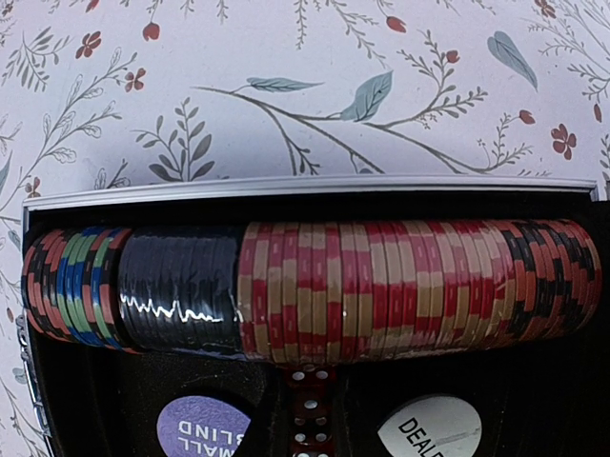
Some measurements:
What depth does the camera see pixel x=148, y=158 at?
11.8 cm

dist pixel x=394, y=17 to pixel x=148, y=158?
12.0 cm

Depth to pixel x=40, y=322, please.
7.4 cm

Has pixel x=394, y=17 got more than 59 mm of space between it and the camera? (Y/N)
Y

